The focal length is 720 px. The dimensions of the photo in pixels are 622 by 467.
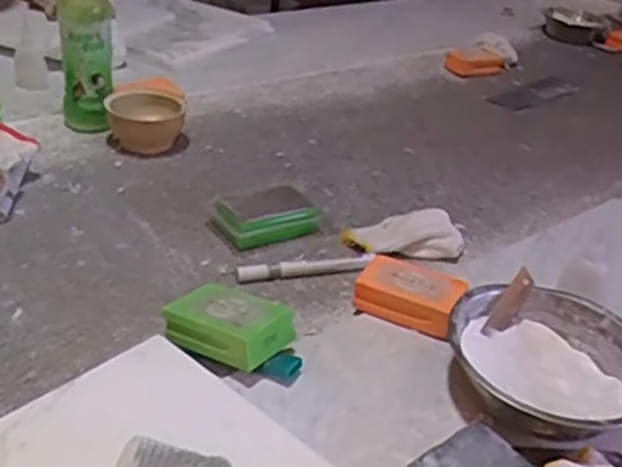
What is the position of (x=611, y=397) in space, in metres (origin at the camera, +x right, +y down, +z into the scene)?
(0.239, 0.131, 0.565)

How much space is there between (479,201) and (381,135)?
0.668ft

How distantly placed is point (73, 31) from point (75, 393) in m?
0.504

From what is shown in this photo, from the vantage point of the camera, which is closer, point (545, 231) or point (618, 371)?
point (618, 371)

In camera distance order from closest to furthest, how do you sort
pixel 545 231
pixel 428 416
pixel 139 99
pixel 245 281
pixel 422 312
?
1. pixel 428 416
2. pixel 422 312
3. pixel 245 281
4. pixel 545 231
5. pixel 139 99

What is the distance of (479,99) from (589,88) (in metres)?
0.223

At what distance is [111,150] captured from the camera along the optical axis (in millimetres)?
902

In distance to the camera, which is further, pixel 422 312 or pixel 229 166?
pixel 229 166

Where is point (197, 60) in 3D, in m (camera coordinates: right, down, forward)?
(-0.183, -0.278, 1.168)

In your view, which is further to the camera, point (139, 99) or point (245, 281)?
point (139, 99)

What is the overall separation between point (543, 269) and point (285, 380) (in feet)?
1.072

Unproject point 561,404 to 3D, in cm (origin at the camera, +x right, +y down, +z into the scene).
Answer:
(19.2, 13.1, 54.6)

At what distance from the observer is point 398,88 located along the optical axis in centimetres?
119.5

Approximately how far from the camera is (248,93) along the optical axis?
43.94 inches

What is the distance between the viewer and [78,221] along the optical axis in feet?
2.469

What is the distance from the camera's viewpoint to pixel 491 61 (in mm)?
1312

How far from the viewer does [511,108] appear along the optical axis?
1.157 metres

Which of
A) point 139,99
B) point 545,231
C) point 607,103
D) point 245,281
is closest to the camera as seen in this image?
point 245,281

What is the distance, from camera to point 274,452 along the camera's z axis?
1.623 feet

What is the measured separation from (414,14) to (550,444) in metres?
1.220

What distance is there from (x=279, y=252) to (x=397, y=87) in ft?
1.835

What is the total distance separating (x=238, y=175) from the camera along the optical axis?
883 mm

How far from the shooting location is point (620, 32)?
1622 mm
